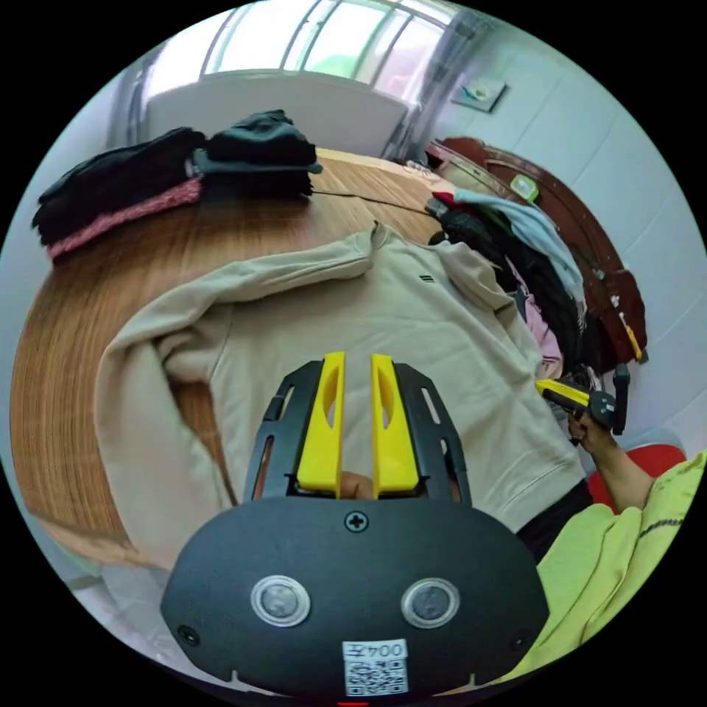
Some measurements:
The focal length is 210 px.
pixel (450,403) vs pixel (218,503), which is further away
Pixel (450,403).
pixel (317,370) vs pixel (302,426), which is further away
Pixel (317,370).
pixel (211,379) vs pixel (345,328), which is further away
Pixel (345,328).
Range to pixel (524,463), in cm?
31.9 cm.
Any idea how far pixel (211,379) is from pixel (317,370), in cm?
21.6 cm.
